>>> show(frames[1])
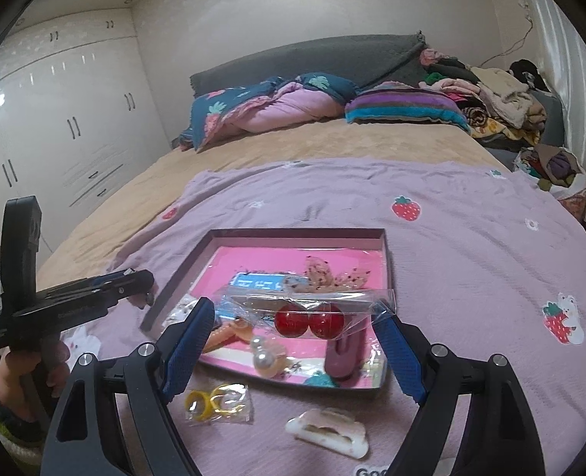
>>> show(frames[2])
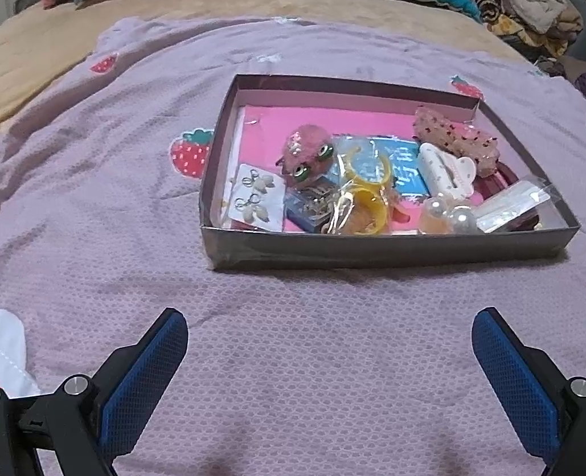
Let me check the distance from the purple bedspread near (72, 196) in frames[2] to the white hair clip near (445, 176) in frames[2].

12.5 inches

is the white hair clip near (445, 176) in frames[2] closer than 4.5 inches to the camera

nope

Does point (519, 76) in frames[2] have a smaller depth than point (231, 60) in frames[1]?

yep

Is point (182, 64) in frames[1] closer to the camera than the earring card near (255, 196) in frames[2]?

nope

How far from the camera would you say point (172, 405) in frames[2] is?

6.6 inches

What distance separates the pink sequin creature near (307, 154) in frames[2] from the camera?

9.5 inches

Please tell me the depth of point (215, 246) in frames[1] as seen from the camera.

16.8 inches

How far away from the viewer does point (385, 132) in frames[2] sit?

13.9 inches

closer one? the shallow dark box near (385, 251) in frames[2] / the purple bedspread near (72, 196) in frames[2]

the shallow dark box

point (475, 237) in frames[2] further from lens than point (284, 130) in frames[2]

nope

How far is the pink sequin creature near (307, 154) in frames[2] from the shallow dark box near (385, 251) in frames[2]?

3.4 inches

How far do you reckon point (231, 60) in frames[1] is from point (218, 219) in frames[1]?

84.8 inches

